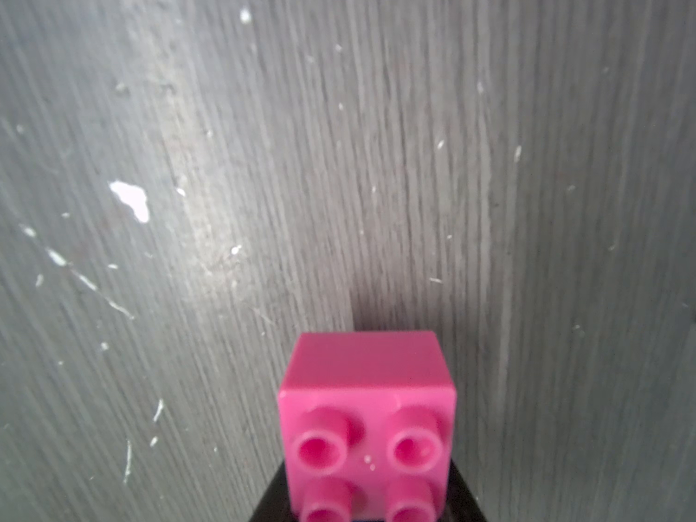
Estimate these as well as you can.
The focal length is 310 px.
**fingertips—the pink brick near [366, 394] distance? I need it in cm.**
roughly 5.0 cm

